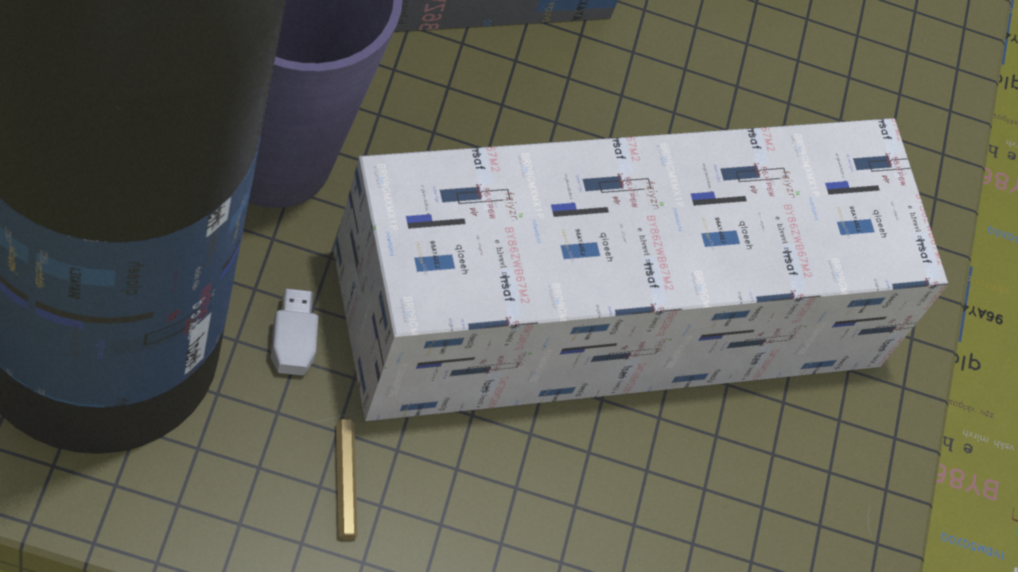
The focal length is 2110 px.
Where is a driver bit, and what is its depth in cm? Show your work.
Position in the image: (347, 479)
Edge pixels: (345, 418), (348, 538)
Span in pixels = √((348 - 345)² + (538 - 418)²) = 120 px
True span ≈ 4.5 cm
Distance = focal length · true span / span in pixels = 2110 · 4.5 / 120 = 79.1 cm
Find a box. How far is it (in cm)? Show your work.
Position in the image: (630, 264)
Edge pixels: (341, 290), (929, 228)
Span in pixels = √((929 - 341)² + (290 - 228)²) = 591 px
True span ≈ 21.6 cm
Distance = focal length · true span / span in pixels = 2110 · 21.6 / 591 = 77.1 cm
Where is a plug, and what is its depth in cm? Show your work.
Position in the image: (294, 333)
Edge pixels: (272, 330), (316, 333)
Span in pixels = √((316 - 272)² + (333 - 330)²) = 44 px
True span ≈ 1.6 cm
Distance = focal length · true span / span in pixels = 2110 · 1.6 / 44 = 76.7 cm
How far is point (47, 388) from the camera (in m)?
0.697
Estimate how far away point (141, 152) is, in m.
0.564
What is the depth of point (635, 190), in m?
0.751
